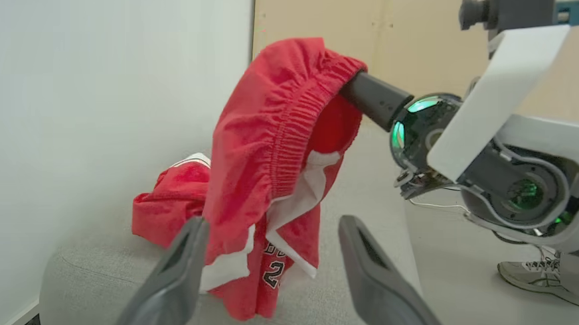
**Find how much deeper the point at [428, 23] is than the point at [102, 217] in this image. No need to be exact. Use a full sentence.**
With the point at [102, 217] set to zero depth, the point at [428, 23] sits at 962mm.

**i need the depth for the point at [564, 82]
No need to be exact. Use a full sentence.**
The depth at the point at [564, 82] is 1456mm.

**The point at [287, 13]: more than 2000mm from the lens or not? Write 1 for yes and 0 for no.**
0

